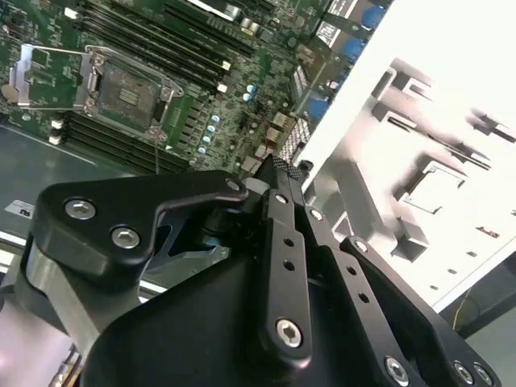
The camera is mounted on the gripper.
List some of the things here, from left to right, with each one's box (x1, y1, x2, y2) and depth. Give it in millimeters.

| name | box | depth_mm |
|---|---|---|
| green motherboard | [0, 0, 356, 176] | 328 |
| black memory slot | [65, 113, 188, 173] | 358 |
| metal CPU socket | [77, 46, 183, 140] | 330 |
| black memory slot | [82, 20, 217, 91] | 302 |
| black memory slot | [85, 3, 224, 76] | 311 |
| black memory slot | [111, 3, 227, 66] | 304 |
| black memory slot | [164, 3, 255, 56] | 305 |

